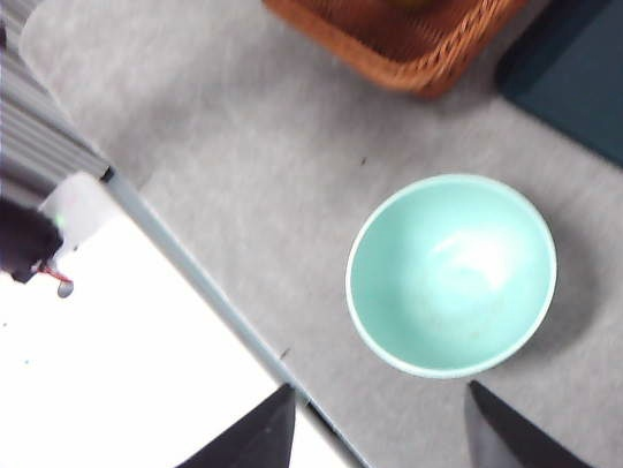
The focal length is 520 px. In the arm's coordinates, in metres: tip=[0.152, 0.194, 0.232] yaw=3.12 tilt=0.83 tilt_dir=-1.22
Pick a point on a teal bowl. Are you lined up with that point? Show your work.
Teal bowl: at (451, 271)
Spot straight below the gripper: (506, 452)
Gap right in the picture ~ -0.025 m
Gap up in the picture ~ 0.115 m
Picture right, in the arm's axes = (cos(yaw), sin(yaw)) = (cos(3.12), sin(3.12)) = (-1.000, 0.022)
Picture up, in the arm's axes = (-sin(yaw), cos(yaw)) = (-0.022, -1.000)
Move = gap right * picture right + gap up * picture up = -0.025 * (-1.000, 0.022) + 0.115 * (-0.022, -1.000) = (0.022, -0.116) m
Target = tip + move = (0.152, 0.194) + (0.022, -0.116) = (0.174, 0.078) m
Length of the move = sqrt(0.022**2 + (-0.116)**2) = 0.118 m
Lined up (within 0.02 m)? 0.118 >= 0.02, so no
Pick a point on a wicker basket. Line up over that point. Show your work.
Wicker basket: at (410, 51)
Spot straight below the gripper: (506, 452)
Gap right in the picture ~ -0.046 m
Gap up in the picture ~ 0.299 m
Picture right, in the arm's axes = (cos(yaw), sin(yaw)) = (cos(3.12), sin(3.12)) = (-1.000, 0.022)
Picture up, in the arm's axes = (-sin(yaw), cos(yaw)) = (-0.022, -1.000)
Move = gap right * picture right + gap up * picture up = -0.046 * (-1.000, 0.022) + 0.299 * (-0.022, -1.000) = (0.039, -0.300) m
Target = tip + move = (0.152, 0.194) + (0.039, -0.300) = (0.191, -0.106) m
Length of the move = sqrt(0.039**2 + (-0.300)**2) = 0.303 m
Already lined up (within 0.02 m)? 0.303 >= 0.02, so no
